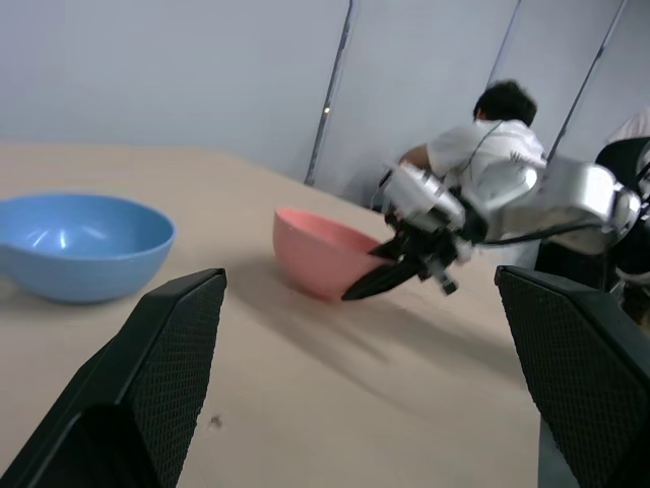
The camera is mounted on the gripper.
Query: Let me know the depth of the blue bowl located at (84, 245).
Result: 36.0 centimetres
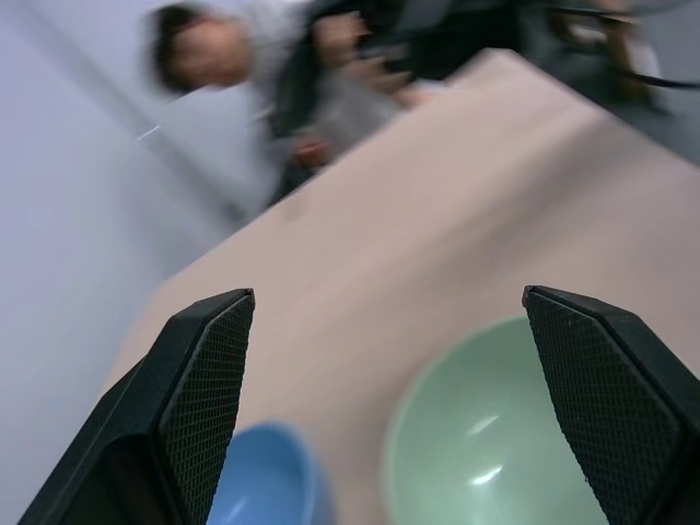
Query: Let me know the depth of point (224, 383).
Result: 8.1 centimetres
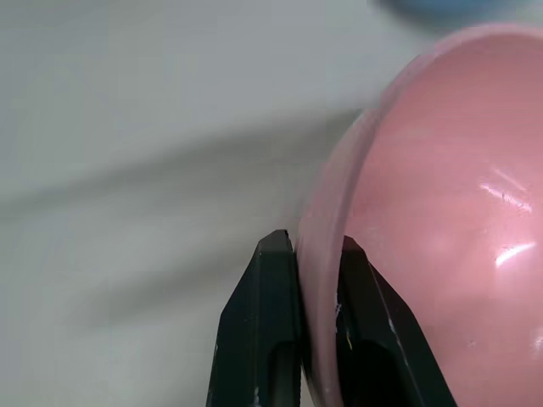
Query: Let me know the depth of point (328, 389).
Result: 6.1 centimetres
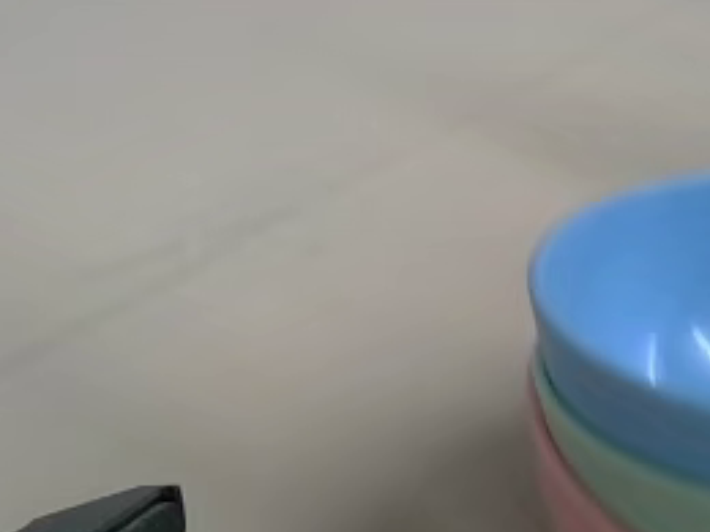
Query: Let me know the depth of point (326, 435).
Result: 29.7 centimetres
